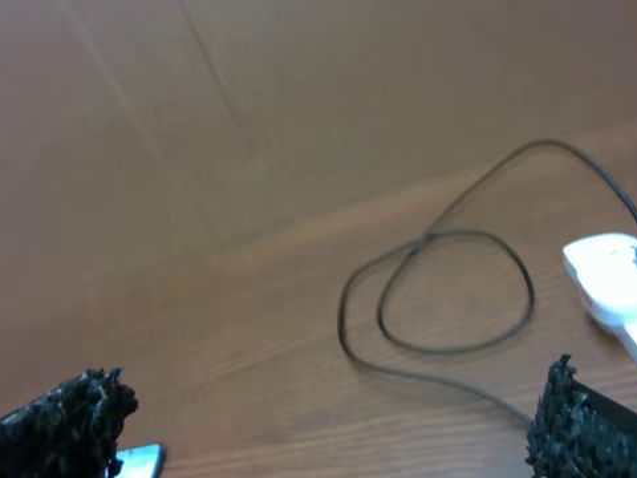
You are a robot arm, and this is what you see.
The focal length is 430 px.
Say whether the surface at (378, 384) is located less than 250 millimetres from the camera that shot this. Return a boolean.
false
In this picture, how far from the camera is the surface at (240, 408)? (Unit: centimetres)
43.5 centimetres
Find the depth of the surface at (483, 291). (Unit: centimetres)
43.4 centimetres
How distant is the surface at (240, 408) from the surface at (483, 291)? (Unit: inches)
10.7 inches
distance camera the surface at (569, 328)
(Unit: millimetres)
365 millimetres
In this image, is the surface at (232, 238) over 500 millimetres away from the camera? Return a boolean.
true
